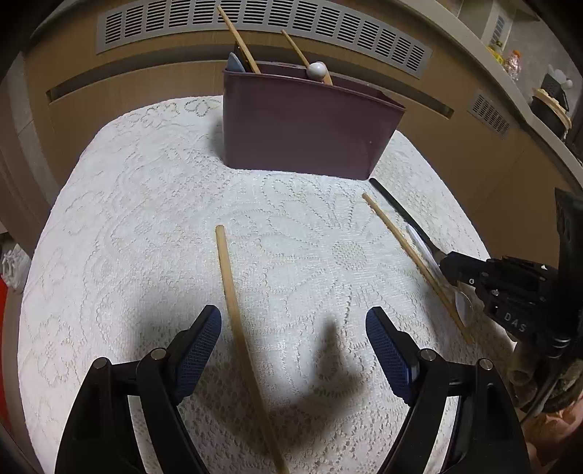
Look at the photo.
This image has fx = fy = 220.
How far into the scene is the spot at pixel (454,150), counting from the camera? A rough figure will do. 460 mm.
Tell me the distance between the camera and the spot at pixel (247,304). A rough figure will do. It's 146 mm away.
How far away from the viewer does the spot at pixel (167,298) sit? A rough figure will do. Looks like 134 mm.
Estimate the distance from the camera to the spot at pixel (258,386). A rough figure will do. The camera is 116 mm from the spot at pixel (258,386).
Give the depth of the spot at pixel (387,319) relative to the camera. A rough figure will do. It's roughly 97 mm from the lens.
